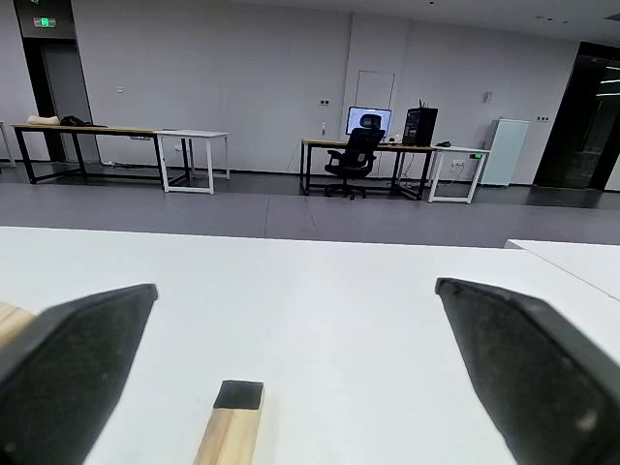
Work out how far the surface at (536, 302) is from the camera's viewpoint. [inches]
It's 2.6 inches away.
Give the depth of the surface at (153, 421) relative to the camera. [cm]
Depth: 16.8 centimetres.
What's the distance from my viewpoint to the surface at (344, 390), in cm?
Roughly 19.8 centimetres from the viewpoint.
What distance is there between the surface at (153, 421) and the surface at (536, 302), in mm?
roughly 193 millimetres
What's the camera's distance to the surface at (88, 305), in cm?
About 6.6 centimetres.
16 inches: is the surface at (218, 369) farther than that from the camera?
No
